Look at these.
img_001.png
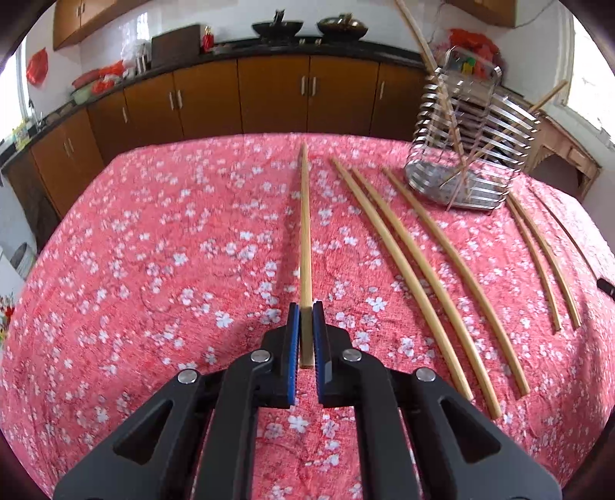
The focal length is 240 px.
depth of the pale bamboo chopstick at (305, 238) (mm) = 160
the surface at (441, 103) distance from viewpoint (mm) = 162
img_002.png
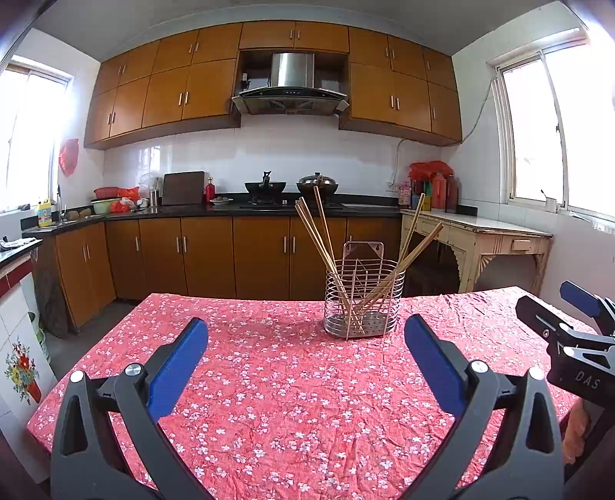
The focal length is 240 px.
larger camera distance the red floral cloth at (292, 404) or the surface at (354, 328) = surface at (354, 328)
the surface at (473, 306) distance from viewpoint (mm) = 518
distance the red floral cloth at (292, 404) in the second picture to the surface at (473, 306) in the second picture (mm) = 539
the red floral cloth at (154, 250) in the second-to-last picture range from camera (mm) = 164
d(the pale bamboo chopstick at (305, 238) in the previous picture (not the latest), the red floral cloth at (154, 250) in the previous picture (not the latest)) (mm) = 123
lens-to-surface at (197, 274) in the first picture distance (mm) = 153
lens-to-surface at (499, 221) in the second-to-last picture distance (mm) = 211
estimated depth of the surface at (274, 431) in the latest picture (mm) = 214
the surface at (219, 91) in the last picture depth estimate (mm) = 1414
